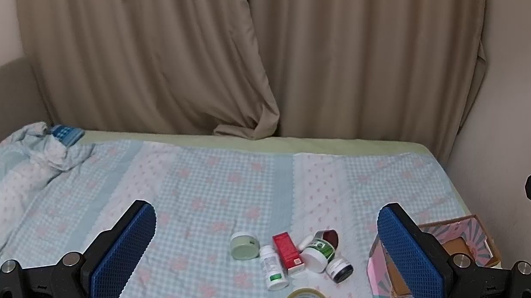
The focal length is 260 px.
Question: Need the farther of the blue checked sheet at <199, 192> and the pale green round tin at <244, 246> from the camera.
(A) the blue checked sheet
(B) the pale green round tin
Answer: (A)

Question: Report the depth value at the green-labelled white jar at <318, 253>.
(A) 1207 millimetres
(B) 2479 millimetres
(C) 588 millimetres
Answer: (C)

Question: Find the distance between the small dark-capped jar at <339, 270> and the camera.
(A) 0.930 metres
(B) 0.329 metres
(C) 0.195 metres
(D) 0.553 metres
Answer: (D)

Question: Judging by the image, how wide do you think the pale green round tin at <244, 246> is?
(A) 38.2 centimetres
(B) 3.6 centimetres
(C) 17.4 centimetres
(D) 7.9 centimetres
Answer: (D)

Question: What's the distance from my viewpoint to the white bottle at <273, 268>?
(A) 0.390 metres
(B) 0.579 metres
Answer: (B)

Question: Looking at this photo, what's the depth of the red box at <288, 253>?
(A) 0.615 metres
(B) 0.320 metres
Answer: (A)

